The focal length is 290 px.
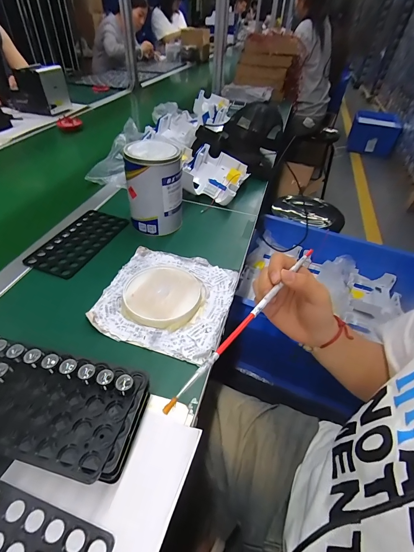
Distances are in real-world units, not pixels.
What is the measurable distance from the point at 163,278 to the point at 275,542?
0.38 m

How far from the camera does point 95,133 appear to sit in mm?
1504

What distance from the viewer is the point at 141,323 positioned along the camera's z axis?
427 millimetres

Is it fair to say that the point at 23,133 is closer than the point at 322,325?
No

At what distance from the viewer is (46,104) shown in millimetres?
1073

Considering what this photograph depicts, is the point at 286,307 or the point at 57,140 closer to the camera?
the point at 286,307

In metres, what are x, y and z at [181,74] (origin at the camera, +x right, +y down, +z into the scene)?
(-0.195, -1.539, 2.236)

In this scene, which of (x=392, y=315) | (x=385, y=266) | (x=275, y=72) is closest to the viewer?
(x=392, y=315)

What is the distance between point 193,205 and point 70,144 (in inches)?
45.99

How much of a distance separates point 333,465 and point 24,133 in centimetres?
115.3

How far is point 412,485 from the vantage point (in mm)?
231

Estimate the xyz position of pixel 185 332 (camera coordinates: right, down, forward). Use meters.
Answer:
(-0.031, 0.083, 0.424)

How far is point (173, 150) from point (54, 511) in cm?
52.3

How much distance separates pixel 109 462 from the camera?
10.55 inches

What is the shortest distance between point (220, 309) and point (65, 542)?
312mm

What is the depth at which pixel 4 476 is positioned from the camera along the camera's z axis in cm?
28.6

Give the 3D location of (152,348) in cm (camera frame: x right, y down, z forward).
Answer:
(-7.5, 10.1, 40.6)

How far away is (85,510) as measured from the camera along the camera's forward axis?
0.27m

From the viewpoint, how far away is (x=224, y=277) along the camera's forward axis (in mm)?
509

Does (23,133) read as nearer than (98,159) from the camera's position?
Yes

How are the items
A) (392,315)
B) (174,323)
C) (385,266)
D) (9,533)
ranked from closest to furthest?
(9,533)
(174,323)
(392,315)
(385,266)

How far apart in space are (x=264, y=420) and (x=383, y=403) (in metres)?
0.24

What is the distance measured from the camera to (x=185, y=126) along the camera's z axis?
99.2 cm
